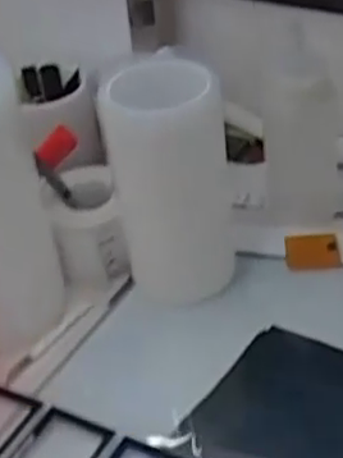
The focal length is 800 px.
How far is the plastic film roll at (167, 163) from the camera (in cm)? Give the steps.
Opposite edges: (155, 55), (177, 305)
Actual size ≈ 22.1 cm
Size in pixels = √((177 - 155)² + (305 - 55)²) = 251 px
Distance = focal length · actual size / size in pixels = 800 · 22.1 / 251 = 70.4 cm
